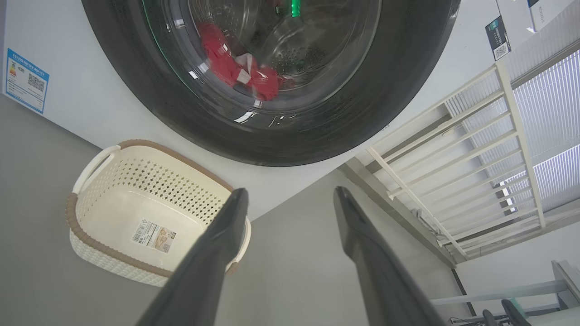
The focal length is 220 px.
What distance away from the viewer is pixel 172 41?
342mm

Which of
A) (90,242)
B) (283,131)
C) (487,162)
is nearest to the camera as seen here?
(90,242)

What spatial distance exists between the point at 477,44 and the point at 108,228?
749mm

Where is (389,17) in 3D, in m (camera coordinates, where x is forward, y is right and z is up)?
(0.295, 0.136, 0.219)

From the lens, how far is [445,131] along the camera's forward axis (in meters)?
1.647

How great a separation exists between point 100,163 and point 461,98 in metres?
1.888

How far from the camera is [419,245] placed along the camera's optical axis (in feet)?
7.186

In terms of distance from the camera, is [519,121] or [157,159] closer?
[157,159]

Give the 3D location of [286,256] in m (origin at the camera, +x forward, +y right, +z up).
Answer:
(0.775, -0.017, -0.285)

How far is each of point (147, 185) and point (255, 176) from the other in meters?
0.259

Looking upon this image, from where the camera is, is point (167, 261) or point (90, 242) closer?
point (90, 242)

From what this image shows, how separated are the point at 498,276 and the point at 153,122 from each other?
3.464 metres

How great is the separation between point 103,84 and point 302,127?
368mm

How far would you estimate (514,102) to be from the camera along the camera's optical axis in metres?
1.356

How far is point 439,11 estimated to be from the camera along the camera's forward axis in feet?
0.888

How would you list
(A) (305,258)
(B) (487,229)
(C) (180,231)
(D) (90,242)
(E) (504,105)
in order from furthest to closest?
(B) (487,229) > (E) (504,105) > (A) (305,258) > (C) (180,231) > (D) (90,242)

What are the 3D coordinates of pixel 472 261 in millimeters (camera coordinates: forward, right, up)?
(2564, 2172, -1027)

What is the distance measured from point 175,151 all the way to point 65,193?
0.722 ft

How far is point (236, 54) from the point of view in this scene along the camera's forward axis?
1.408 ft

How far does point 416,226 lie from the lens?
2.129m

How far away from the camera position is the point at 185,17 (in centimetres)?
34.9

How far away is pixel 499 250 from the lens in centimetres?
242.4

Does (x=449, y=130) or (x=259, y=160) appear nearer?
(x=259, y=160)
